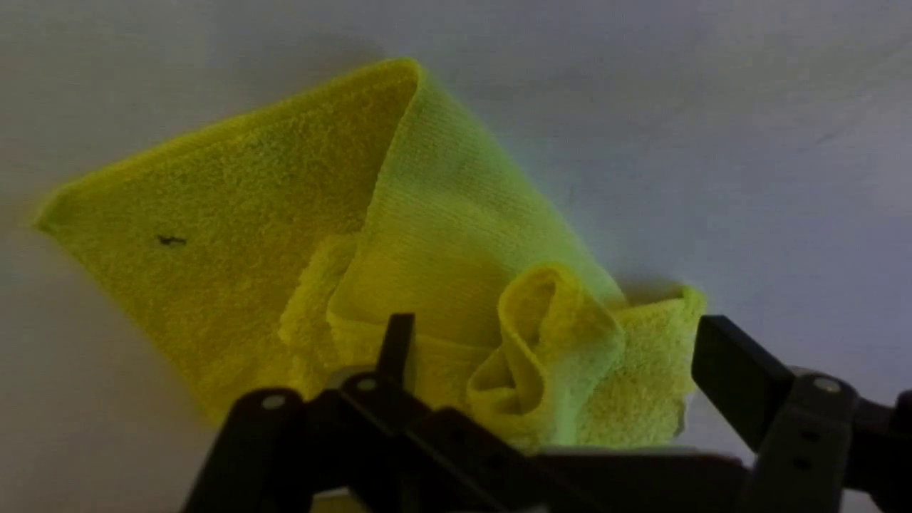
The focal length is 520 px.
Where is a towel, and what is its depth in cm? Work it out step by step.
Position in the image: (457, 214)
Edges: (36, 219), (597, 263)
Apparent size = √((597 - 36)² + (263 - 219)²) = 563 px
True size ≈ 22.2 cm
Distance = focal length × true size / apparent size = 520 × 22.2 / 563 = 20.5 cm
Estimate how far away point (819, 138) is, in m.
0.188
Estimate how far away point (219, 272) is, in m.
0.218
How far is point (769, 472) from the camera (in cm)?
8.1
